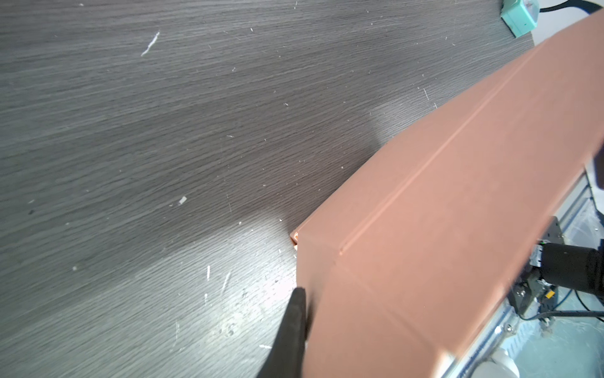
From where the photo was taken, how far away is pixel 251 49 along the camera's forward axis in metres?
0.197

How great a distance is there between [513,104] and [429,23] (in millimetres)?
303

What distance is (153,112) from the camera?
0.163m

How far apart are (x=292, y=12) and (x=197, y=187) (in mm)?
187

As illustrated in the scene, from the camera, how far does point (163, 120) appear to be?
0.541 feet

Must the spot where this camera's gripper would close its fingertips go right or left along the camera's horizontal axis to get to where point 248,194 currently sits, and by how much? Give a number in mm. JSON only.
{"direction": "left", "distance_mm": 53}

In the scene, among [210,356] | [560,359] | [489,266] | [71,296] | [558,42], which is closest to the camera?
[489,266]

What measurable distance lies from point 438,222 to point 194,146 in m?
0.176

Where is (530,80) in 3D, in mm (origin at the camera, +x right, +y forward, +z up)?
(94, 89, 39)

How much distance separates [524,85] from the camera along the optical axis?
89 millimetres

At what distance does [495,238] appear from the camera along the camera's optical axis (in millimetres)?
56

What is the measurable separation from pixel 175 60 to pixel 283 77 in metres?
0.092

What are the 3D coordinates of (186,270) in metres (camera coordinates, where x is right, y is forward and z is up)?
(-0.096, 0.164, -0.065)

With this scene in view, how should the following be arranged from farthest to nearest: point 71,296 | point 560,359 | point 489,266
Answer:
point 560,359
point 71,296
point 489,266

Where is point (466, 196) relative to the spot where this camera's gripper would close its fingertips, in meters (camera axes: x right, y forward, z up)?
(0.050, -0.027, 0.046)

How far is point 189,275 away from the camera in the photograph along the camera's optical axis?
0.540 feet

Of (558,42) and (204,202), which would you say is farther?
(204,202)

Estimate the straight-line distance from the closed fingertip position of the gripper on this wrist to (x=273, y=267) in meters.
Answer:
0.105

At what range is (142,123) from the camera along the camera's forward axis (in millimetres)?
159

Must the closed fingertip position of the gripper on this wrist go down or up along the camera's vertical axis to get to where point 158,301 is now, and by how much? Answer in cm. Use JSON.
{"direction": "down", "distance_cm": 3.3}

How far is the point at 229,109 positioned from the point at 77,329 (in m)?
0.176

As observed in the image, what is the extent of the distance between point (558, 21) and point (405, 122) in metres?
0.506

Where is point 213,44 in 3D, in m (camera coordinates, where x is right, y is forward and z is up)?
(-0.084, 0.184, 0.110)

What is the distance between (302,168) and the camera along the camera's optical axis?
21.0cm

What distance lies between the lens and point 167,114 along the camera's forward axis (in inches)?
6.55

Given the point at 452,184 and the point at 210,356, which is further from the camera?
the point at 210,356

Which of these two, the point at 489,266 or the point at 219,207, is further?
the point at 219,207
